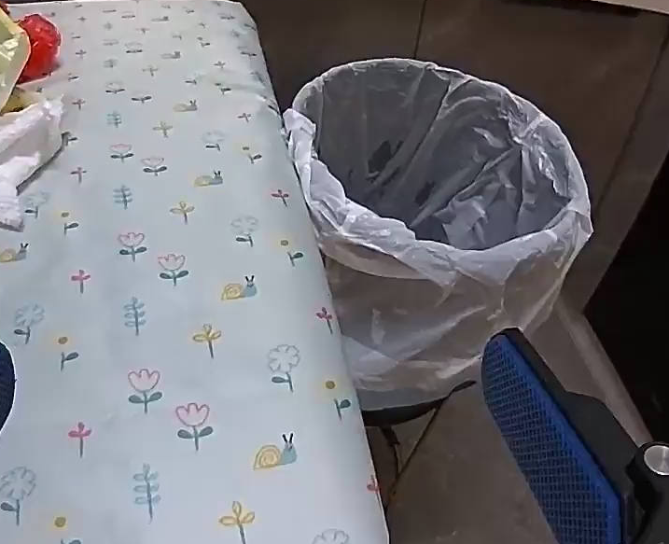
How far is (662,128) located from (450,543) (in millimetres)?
826

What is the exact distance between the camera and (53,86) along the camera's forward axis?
43.4cm

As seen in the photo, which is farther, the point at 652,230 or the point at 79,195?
the point at 652,230

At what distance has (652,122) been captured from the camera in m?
0.95

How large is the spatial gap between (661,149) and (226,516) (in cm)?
102.5

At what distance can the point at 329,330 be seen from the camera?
0.30 meters

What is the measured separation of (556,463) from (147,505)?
18.4cm

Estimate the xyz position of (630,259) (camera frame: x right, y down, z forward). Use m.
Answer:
(0.607, -0.004, 1.077)

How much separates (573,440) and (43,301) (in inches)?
10.81

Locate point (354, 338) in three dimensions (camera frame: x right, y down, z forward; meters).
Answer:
(0.015, 0.048, 0.420)

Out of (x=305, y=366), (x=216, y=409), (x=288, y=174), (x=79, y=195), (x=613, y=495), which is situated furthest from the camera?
(x=288, y=174)

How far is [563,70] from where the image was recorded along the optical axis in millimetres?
855

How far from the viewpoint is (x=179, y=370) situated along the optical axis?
268mm

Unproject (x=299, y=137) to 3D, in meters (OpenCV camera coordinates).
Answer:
(-0.024, -0.096, 0.408)

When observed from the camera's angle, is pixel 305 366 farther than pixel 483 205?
No

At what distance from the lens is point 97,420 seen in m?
0.24

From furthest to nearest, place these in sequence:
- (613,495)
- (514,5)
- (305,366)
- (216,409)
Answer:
(514,5), (305,366), (216,409), (613,495)

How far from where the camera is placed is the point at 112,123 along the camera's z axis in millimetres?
402

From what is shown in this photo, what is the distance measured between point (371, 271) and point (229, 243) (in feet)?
0.32

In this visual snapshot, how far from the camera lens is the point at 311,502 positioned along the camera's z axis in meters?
0.23

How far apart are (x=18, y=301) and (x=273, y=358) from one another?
0.14 meters

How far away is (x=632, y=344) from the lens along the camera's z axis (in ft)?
3.58

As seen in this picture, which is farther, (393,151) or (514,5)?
(514,5)
